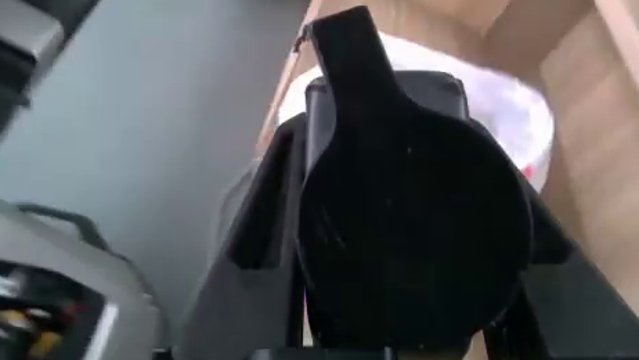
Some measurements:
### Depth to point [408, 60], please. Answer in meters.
0.6

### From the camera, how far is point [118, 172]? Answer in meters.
1.2

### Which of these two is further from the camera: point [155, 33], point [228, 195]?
point [155, 33]

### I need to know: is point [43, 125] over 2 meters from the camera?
no

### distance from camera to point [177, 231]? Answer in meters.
1.2

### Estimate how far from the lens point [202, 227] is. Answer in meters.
1.2

